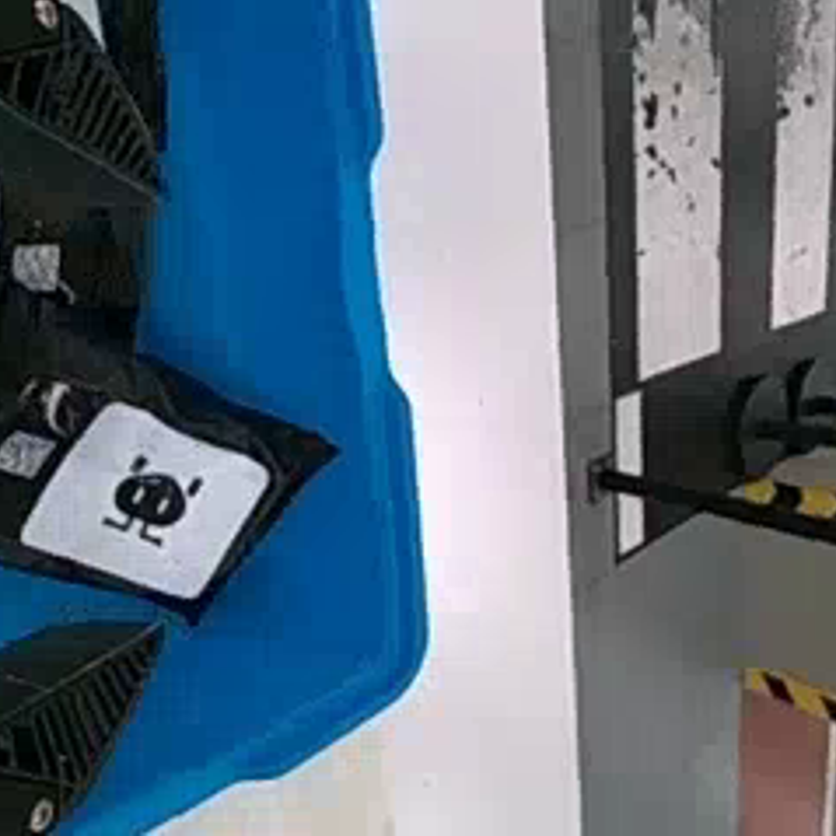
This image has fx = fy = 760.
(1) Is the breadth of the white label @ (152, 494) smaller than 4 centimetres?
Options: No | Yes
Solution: No
